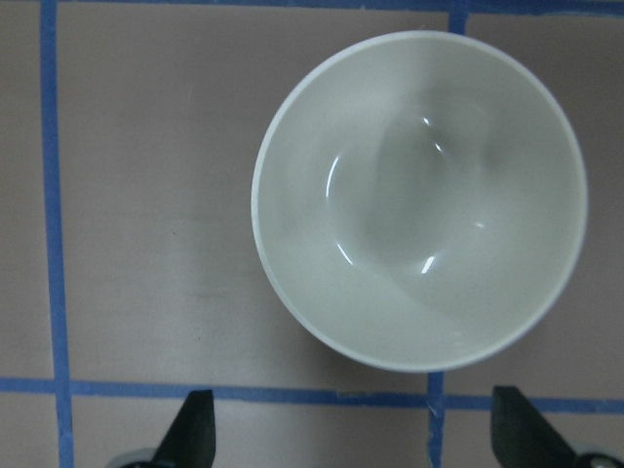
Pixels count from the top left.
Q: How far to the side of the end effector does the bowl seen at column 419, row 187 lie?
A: Right by 2.0 inches.
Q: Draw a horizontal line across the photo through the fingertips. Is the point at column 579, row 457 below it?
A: Yes.
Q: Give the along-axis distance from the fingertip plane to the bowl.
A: 4.7 inches.
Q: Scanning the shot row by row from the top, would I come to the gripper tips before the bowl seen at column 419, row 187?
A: No.
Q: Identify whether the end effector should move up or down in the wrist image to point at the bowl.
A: Up.
